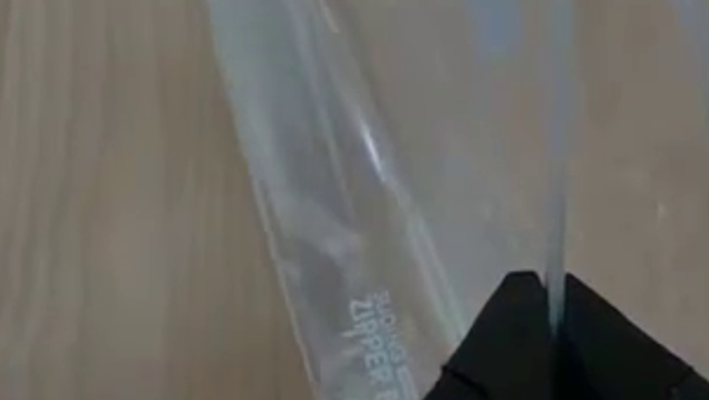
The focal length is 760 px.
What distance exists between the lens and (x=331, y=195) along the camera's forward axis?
0.205 metres

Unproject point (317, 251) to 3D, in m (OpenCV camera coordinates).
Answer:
(-0.009, 0.013, 0.202)

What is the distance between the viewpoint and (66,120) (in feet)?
0.672

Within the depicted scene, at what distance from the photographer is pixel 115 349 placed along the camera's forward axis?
0.635ft

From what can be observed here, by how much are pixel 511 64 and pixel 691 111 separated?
0.209 feet

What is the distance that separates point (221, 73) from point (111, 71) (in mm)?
28

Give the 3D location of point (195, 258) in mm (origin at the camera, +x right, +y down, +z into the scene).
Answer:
(-39, 15, 201)

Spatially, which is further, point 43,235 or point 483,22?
point 483,22

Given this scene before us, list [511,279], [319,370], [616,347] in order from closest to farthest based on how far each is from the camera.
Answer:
[616,347] → [511,279] → [319,370]

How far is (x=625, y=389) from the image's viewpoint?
6.8 cm

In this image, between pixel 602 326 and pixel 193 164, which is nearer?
pixel 602 326

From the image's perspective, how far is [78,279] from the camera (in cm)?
19.6

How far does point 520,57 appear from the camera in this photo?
0.727ft

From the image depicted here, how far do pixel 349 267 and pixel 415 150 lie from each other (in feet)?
0.124

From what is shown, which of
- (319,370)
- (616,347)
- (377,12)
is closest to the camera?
(616,347)

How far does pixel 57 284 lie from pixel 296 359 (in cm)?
6.0

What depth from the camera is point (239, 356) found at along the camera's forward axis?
19.6 centimetres

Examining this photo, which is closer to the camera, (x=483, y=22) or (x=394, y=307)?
(x=394, y=307)

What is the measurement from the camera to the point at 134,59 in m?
0.211

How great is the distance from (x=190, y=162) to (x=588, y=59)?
122 mm

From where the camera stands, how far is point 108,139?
0.205 metres

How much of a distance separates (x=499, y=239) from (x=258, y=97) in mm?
76

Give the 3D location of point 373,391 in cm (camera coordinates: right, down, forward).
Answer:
(0.5, 4.8, 19.3)
